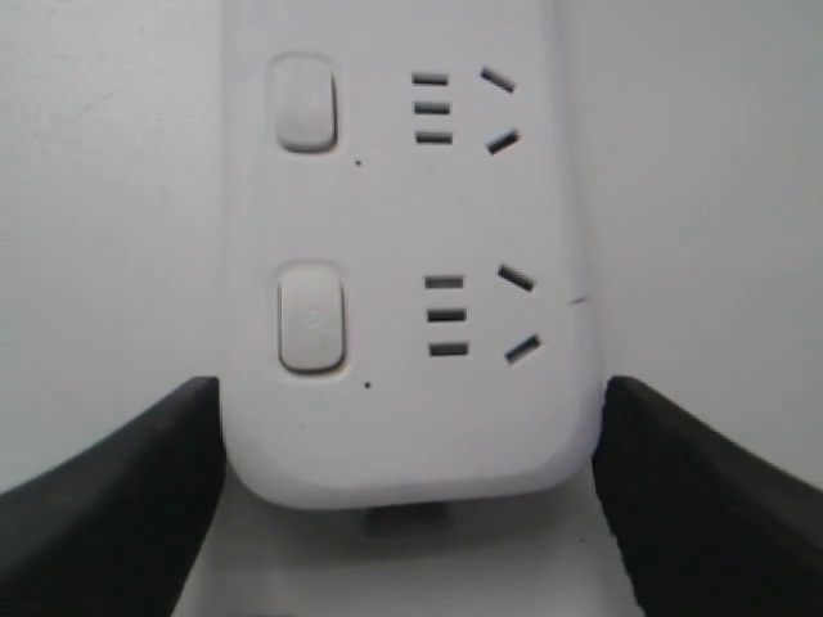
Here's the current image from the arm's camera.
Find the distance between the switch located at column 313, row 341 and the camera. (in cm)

It's about 11.1 centimetres away.

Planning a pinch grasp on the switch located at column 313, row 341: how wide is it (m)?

It's about 0.011 metres across.

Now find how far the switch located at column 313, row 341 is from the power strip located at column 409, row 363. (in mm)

Roughly 18 millimetres.

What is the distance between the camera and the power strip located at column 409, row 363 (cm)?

About 11.3 centimetres from the camera.

